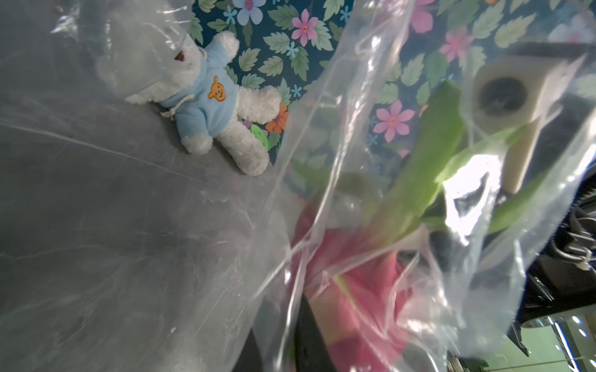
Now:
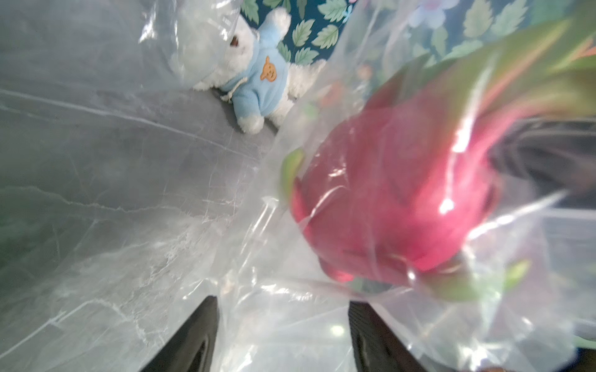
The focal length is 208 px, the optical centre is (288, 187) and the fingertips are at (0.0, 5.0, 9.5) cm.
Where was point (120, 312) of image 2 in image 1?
out of view
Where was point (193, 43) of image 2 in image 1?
[127, 51]
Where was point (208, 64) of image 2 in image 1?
[146, 76]
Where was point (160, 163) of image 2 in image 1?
[77, 188]
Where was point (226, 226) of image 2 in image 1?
[170, 262]
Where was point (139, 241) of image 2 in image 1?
[36, 299]
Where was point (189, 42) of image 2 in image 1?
[123, 48]
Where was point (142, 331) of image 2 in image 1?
out of view
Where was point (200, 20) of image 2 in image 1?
[142, 23]
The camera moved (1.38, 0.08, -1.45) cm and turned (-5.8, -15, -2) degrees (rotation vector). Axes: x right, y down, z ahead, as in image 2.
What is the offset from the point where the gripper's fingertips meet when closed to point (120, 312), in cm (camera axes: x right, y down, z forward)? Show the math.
Match in image 1: out of view, so can't triangulate
Estimated depth ~ 18.6 cm
Right of the camera ~ -15.0 cm
Down from the camera ~ 10.5 cm
From the fingertips = (right, down, depth) - fingertips = (-15.0, 10.5, 18.6) - (0.0, 5.0, 9.5) = (-15.0, 5.5, 9.1) cm
Would the fingertips close on that exact spot? no
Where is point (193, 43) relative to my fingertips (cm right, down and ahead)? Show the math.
Match in image 1: (127, 51)
Lens distortion: small
With the camera's turn undone = (127, 51) rotated by (5.8, 15, 2) degrees = (198, 38)
Shift in x = 198 - 193 = 5 px, too small to triangulate
Estimated depth ~ 19.1 cm
Right of the camera ~ -8.7 cm
Down from the camera ~ -12.3 cm
From the fingertips = (right, down, depth) - fingertips = (-8.7, -12.3, 19.1) - (0.0, 5.0, 9.5) = (-8.7, -17.3, 9.6) cm
Would the fingertips close on that exact spot? no
